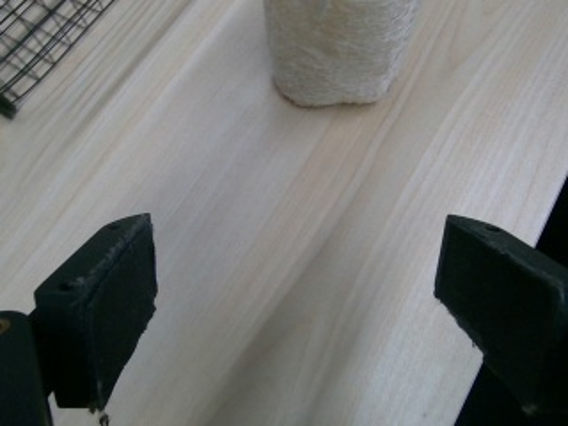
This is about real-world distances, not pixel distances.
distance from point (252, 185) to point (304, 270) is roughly 4.6 cm
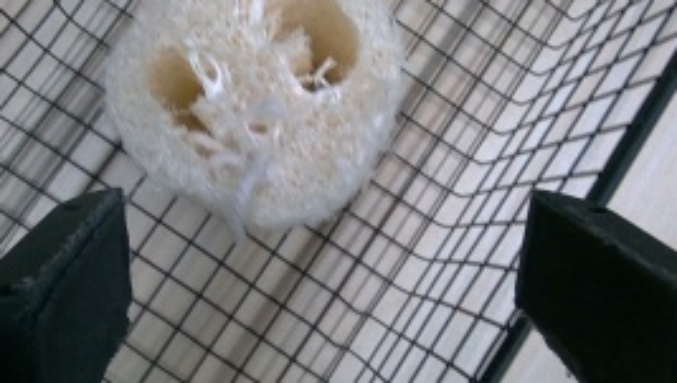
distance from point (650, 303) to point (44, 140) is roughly 17.3 cm
